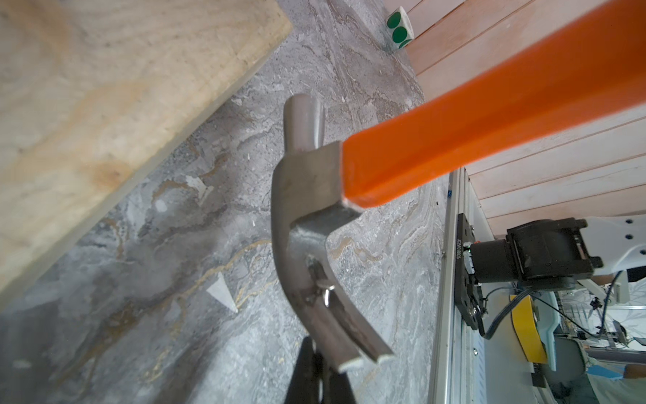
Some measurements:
Prompt: From the camera's viewpoint, is the spot at (155, 83) closer in than the spot at (453, 257)?
[A] Yes [B] No
Response: [A]

Prompt: Compared with the spot at (99, 252), is the spot at (250, 108) farther from the camera?
[A] Yes [B] No
Response: [A]

Prompt: Give the depth of the spot at (461, 308) relative to the camera.
[A] 28 inches [B] 14 inches [C] 7 inches [D] 58 inches
Response: [B]

Prompt: Depth to the spot at (348, 390), please.
[A] 2 inches [B] 3 inches
Response: [B]

